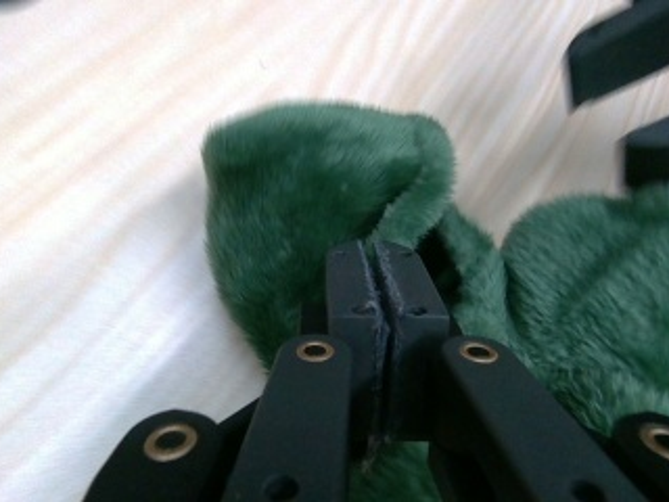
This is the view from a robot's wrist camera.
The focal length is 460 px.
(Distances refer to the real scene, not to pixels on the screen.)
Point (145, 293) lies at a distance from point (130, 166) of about 5.4 cm.
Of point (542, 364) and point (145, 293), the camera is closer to point (542, 364).
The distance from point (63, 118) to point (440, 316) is 17.5 cm.
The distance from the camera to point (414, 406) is 8.1 cm.
